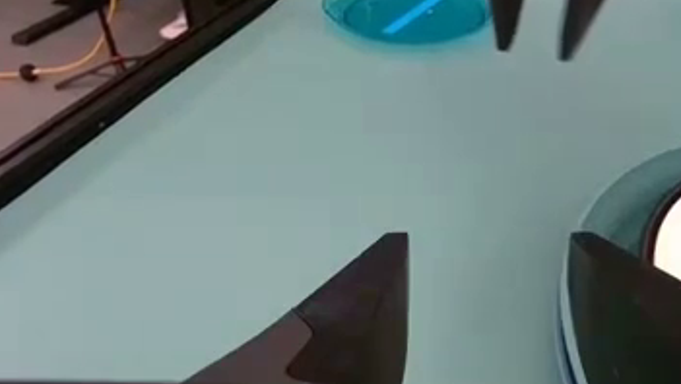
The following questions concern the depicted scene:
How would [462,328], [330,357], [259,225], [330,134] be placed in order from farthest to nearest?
[330,134]
[259,225]
[462,328]
[330,357]

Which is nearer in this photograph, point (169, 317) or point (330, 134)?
point (169, 317)

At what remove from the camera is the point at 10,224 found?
0.359m

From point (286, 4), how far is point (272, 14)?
22 millimetres

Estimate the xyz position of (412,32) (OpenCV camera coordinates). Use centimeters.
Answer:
(5.8, -12.9, 49.5)

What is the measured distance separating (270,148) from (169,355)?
14.8cm

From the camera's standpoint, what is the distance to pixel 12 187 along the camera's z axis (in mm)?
381

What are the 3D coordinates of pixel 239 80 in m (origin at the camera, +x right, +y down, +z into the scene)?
(-0.070, -0.080, 0.459)

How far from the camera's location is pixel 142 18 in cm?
275.1

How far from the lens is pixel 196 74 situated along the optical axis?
0.470 meters

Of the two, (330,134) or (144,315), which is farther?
(330,134)

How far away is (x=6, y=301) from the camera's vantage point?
1.027 ft

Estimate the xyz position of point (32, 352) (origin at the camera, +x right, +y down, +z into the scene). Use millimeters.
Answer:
(-127, 66, 287)

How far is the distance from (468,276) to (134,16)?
2.771m

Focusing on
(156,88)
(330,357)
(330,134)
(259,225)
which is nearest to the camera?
(330,357)

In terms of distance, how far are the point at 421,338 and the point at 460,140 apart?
14.6 centimetres

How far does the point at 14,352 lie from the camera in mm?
288

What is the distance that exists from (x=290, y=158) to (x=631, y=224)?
19.8cm

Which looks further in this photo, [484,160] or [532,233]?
[484,160]

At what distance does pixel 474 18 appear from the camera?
1.656 ft

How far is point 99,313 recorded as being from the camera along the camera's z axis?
299mm

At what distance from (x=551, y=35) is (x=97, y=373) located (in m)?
0.381

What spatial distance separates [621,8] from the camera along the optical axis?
1.631ft
